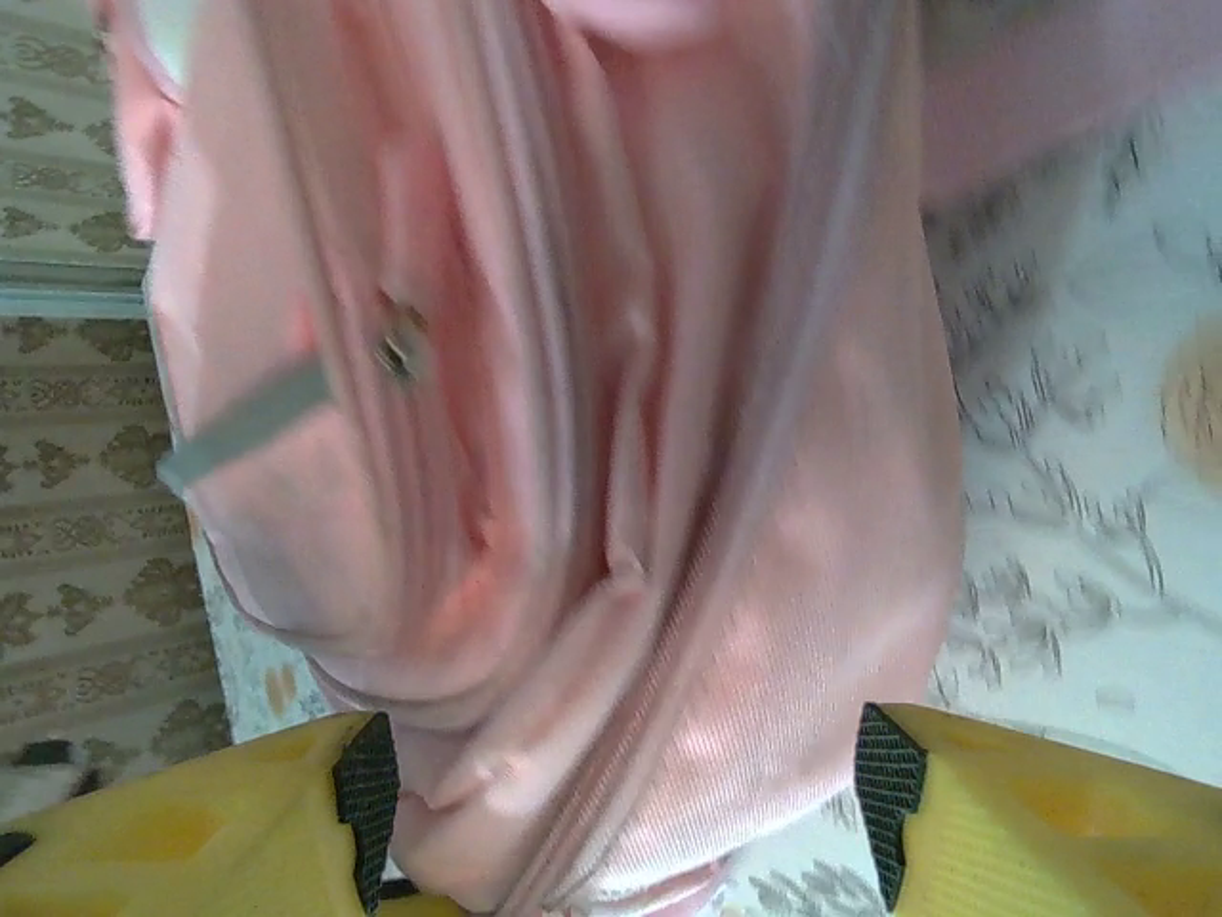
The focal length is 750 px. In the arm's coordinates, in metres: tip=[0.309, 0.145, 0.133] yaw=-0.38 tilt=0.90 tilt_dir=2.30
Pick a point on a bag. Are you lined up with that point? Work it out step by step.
Bag: at (545, 314)
Going straight down, the gripper lands at: (908, 619)
Gap right in the image ≈ -0.033 m
Gap up in the image ≈ 0.057 m
Image right, in the arm's axes = (cos(yaw), sin(yaw)) = (cos(-0.38), sin(-0.38)) = (0.929, -0.371)
Image up, in the arm's axes = (-sin(yaw), cos(yaw)) = (0.371, 0.929)
Move = gap right · image right + gap up · image up = -0.033 · (0.929, -0.371) + 0.057 · (0.371, 0.929) = (-0.010, 0.065) m
Goal = tip + move = (0.309, 0.145) + (-0.010, 0.065) = (0.299, 0.210) m
Length of the move = √((-0.010)² + 0.065²) = 0.066 m
Lined up (within 0.02 m)? 0.066 ≥ 0.02, so no
